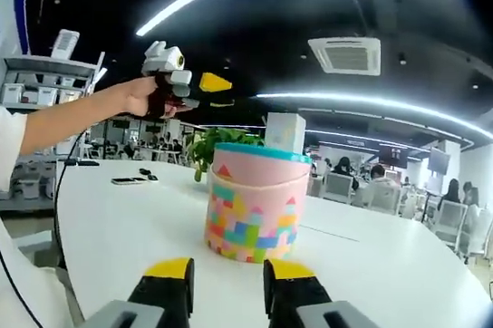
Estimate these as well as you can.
I'm curious how wide the bucket is.
Options: 26.1 cm | 39.5 cm | 17.3 cm
17.3 cm
What is the depth value of the potted plant?
Options: 78.6 cm | 37.9 cm | 338.6 cm | 163.2 cm
78.6 cm
For the log: distance between the bucket @ (x=257, y=184) and the phone @ (x=120, y=181)?
Options: 47.1 cm | 66.9 cm
66.9 cm
Of the bucket and the phone @ (x=120, y=181), which one is farther from the camera?
Options: the phone | the bucket
the phone
